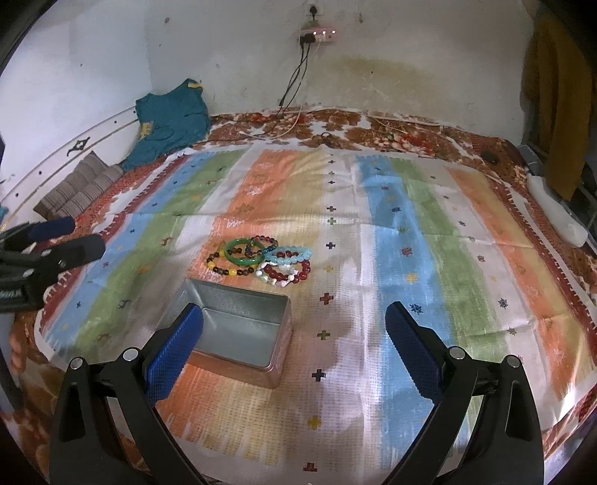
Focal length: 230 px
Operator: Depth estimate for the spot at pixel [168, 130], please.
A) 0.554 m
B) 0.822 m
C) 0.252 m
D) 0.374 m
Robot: B
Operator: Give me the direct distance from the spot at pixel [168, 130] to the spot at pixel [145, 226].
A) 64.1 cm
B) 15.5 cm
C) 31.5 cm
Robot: A
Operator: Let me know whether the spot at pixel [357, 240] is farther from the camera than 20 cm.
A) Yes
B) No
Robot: A
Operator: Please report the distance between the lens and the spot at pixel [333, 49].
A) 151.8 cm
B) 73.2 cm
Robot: B
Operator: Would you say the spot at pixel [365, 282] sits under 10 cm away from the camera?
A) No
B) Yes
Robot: A
